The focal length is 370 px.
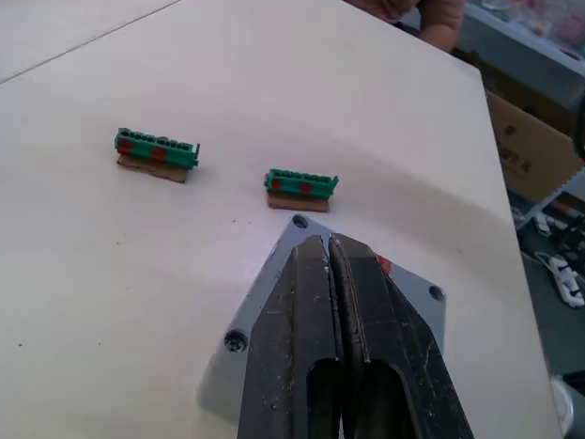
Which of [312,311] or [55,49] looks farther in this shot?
[55,49]

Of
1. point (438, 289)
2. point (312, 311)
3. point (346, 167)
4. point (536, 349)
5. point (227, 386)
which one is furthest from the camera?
point (346, 167)

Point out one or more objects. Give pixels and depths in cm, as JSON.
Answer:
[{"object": "lid", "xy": [421, 297], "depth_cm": 16.0}]

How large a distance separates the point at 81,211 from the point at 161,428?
11.4cm

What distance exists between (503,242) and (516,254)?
14 mm

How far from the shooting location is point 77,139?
0.721 ft

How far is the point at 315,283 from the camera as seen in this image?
2.79 inches

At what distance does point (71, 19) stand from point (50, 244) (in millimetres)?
226

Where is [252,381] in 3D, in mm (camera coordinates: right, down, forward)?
(-6, 25, 56)

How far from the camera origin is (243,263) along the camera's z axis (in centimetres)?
20.4

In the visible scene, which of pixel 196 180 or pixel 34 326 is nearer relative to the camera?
pixel 34 326

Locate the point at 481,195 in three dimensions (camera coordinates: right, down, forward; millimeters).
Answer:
(176, -22, 342)

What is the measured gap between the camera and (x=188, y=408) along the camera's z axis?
0.486ft

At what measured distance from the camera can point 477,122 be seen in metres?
0.453

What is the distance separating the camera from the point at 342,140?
31.7 centimetres

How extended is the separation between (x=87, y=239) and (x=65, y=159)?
59 millimetres

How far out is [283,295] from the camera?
2.80 inches

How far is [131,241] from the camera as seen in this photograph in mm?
189
